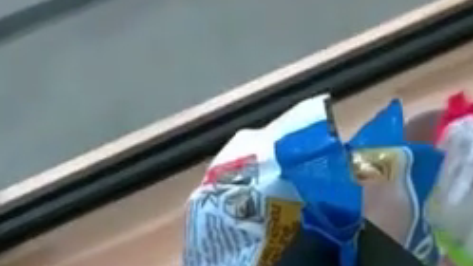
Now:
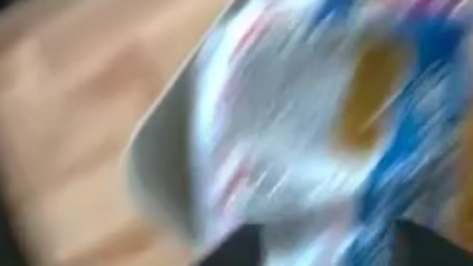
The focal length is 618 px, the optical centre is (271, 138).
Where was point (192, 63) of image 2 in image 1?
out of view
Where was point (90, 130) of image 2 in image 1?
out of view
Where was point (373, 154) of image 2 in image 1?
out of view
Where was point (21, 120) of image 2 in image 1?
out of view
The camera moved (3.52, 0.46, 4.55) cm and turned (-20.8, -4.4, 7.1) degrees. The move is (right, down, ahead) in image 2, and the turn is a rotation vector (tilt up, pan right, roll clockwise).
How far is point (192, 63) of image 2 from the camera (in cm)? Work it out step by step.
Same point in image 1: out of view, so can't triangulate
Depth by eye ≈ 22.4 cm
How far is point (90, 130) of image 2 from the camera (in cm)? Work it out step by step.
Same point in image 1: out of view, so can't triangulate
Depth by eye ≈ 31.8 cm
